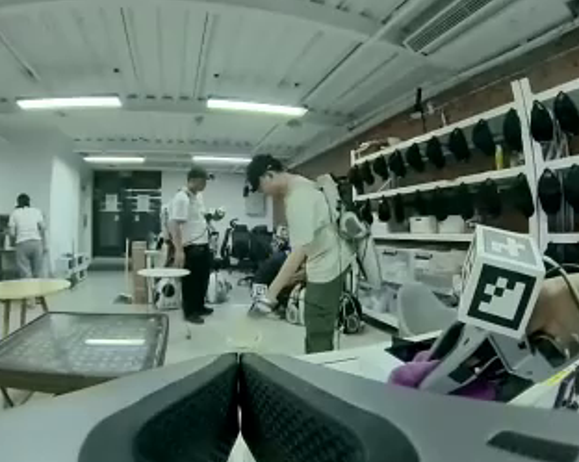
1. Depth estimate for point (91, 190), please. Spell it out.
fifteen feet
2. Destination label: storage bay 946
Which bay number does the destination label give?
Bay 946
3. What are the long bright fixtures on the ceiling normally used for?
They are used to light up the room.
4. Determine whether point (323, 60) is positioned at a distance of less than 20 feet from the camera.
yes
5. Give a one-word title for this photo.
Workshop
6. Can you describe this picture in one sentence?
Several people stand in a bright workshop-like room with round tables, shelves lined with hanging black items, and a cube with black-and-white marker patterns in the foreground on the right.
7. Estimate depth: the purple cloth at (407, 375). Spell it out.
one foot
